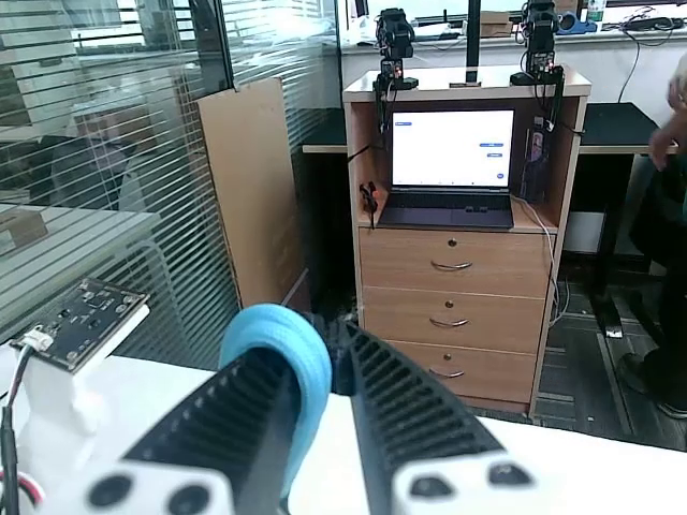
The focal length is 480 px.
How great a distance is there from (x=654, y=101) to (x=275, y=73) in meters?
1.680

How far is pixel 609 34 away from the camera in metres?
2.062

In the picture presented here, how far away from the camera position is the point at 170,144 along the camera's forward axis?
111.9 cm

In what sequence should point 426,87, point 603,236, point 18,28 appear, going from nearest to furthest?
point 18,28, point 426,87, point 603,236

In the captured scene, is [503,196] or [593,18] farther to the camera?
[593,18]

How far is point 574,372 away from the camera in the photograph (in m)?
1.849

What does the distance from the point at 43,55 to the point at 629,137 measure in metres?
1.740

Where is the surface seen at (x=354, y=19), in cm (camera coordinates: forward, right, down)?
(220.8, 0.0, -108.3)

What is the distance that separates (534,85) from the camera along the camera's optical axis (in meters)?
1.142

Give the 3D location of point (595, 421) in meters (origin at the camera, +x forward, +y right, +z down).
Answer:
(1.643, 0.813, 0.552)

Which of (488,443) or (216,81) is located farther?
(216,81)

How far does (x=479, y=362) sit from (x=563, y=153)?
70.1 centimetres

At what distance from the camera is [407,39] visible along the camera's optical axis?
1.155 meters

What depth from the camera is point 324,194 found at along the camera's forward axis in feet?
6.630

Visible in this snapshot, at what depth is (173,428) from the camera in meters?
0.090

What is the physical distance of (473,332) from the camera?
1.521 metres

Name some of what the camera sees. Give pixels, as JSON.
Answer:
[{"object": "strap", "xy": [269, 337]}]

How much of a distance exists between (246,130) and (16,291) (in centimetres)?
76.5
